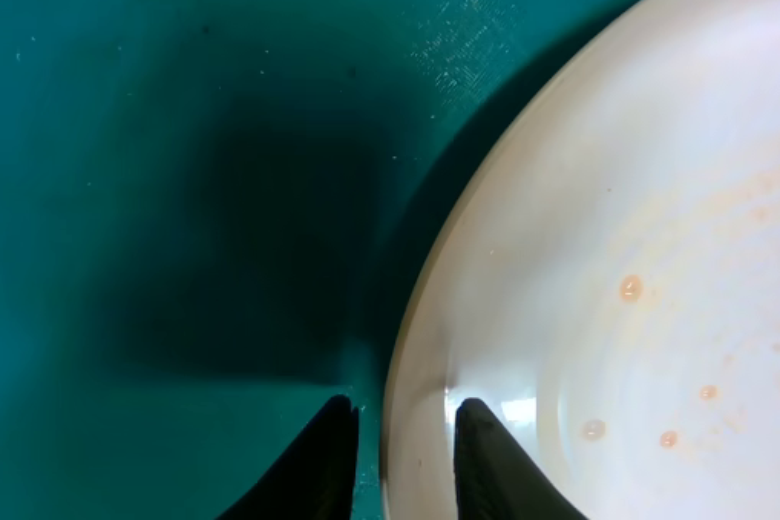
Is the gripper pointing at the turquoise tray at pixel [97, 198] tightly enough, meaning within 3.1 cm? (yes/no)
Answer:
No
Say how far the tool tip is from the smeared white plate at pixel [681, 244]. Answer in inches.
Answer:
2.8 in
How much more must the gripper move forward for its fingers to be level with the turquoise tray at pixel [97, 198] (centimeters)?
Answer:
1.6 cm
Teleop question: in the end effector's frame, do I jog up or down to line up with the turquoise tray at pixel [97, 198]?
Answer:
Up
